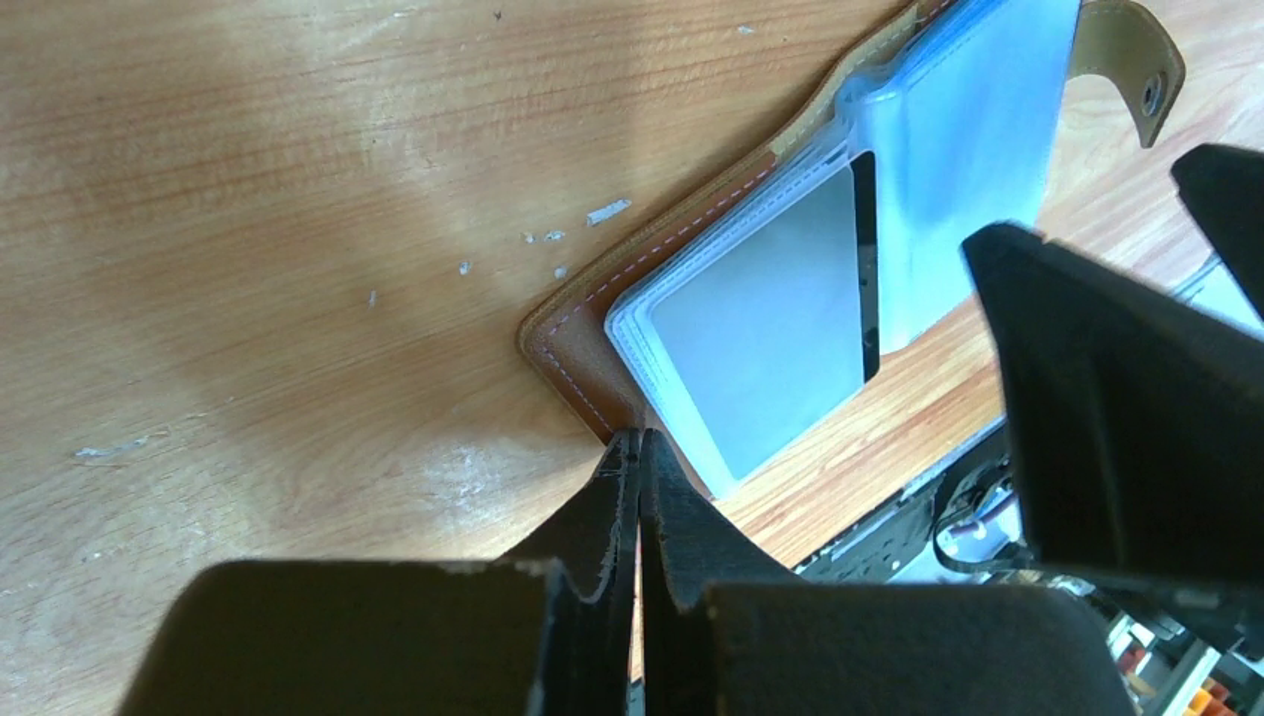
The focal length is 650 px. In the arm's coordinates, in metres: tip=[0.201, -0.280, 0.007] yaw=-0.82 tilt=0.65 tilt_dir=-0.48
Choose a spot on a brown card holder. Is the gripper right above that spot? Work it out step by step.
Brown card holder: at (1126, 48)
Where the gripper would land: (625, 428)
Offset right in the picture ≈ 0.128 m
Offset up in the picture ≈ 0.072 m
Picture right, in the arm's axes = (cos(yaw), sin(yaw)) = (cos(-0.82), sin(-0.82)) = (0.682, -0.731)
Picture up, in the arm's axes = (-sin(yaw), cos(yaw)) = (0.731, 0.682)
Move = offset right × picture right + offset up × picture up = 0.128 × (0.682, -0.731) + 0.072 × (0.731, 0.682) = (0.140, -0.044) m
Target = tip + move = (0.201, -0.280) + (0.140, -0.044) = (0.341, -0.324) m
Distance to move = √(0.140² + (-0.044)²) = 0.147 m
Lined up (within 0.02 m)? 0.147 ≥ 0.02, so no
